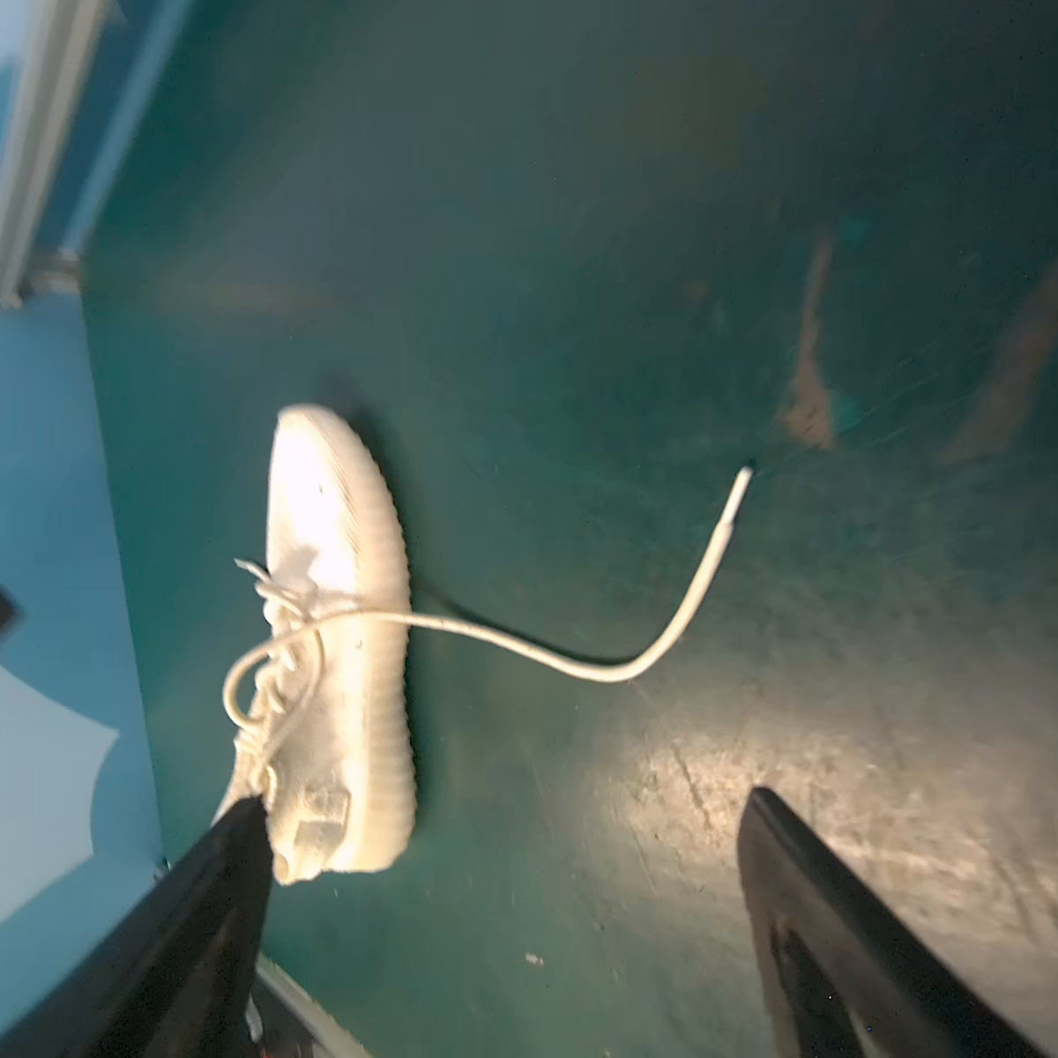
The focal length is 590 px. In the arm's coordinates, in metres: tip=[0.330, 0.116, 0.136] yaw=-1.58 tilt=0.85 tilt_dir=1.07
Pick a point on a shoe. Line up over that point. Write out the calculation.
Shoe: pixel (324, 733)
Going straight down, the gripper lands at: (773, 626)
Error right in the image ≈ -0.202 m
Error up in the image ≈ -0.089 m
Image right, in the arm's axes = (cos(yaw), sin(yaw)) = (cos(-1.58), sin(-1.58)) = (-0.009, -1.000)
Image up, in the arm's axes = (-sin(yaw), cos(yaw)) = (1.000, -0.009)
Move = error right * image right + error up * image up = -0.202 * (-0.009, -1.000) + (-0.089) * (1.000, -0.009) = (-0.087, 0.203) m
Target = tip + move = (0.330, 0.116) + (-0.087, 0.203) = (0.243, 0.319) m
Distance to move = sqrt((-0.087)^2 + 0.203^2) = 0.221 m
Lined up already (within 0.02 m)? 0.221 >= 0.02, so no
